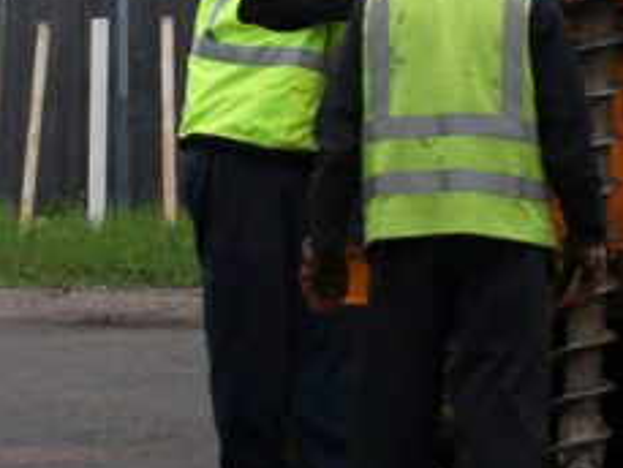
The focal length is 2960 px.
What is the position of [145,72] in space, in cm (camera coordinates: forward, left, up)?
(1895, 106, 104)

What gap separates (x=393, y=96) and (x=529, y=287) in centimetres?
52

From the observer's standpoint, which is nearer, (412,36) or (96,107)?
(412,36)

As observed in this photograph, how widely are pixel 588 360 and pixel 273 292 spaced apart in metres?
0.86

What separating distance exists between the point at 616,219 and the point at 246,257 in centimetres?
97

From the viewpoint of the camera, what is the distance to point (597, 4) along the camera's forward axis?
293 inches

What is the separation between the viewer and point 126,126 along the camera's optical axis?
18244 millimetres

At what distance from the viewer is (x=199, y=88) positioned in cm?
775

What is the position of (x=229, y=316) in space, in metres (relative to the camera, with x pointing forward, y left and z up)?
(7.64, 0.21, -0.21)

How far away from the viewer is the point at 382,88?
6689 mm

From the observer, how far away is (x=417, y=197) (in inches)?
259

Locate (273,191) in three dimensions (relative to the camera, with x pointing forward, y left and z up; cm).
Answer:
(758, 10, 11)

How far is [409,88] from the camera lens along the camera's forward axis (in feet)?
21.8

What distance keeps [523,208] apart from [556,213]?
53cm

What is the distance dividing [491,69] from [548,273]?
0.49 meters

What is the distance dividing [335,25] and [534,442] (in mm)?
1518

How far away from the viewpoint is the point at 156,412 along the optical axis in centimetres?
1045

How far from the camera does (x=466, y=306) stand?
6622 millimetres

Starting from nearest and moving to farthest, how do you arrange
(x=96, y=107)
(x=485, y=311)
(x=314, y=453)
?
(x=485, y=311), (x=314, y=453), (x=96, y=107)

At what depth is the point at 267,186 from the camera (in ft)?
24.9

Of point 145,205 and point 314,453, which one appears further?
point 145,205

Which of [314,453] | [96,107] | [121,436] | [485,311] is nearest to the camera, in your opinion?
[485,311]
